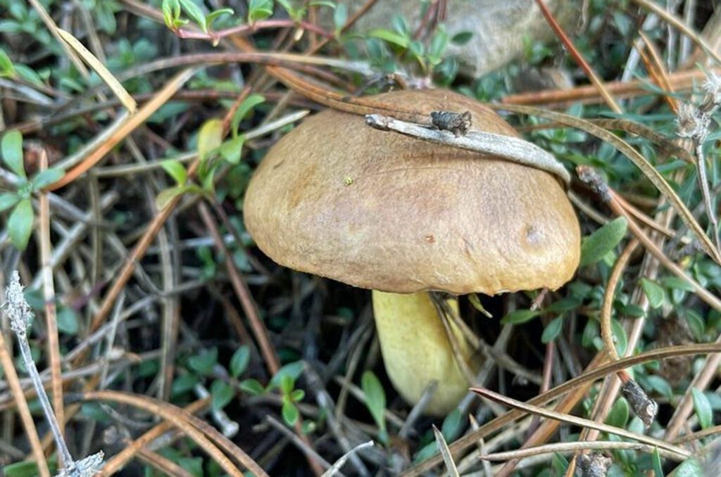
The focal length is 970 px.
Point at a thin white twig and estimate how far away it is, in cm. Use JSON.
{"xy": [478, 143], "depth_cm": 16.9}
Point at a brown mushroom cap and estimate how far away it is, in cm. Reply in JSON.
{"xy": [411, 208], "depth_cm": 16.1}
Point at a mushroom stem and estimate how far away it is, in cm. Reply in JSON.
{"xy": [420, 349], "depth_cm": 20.0}
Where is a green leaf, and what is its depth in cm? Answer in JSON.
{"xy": [374, 397], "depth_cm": 20.0}
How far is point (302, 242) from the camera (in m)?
0.164
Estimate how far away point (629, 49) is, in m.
0.227
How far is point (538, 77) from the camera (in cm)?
22.9
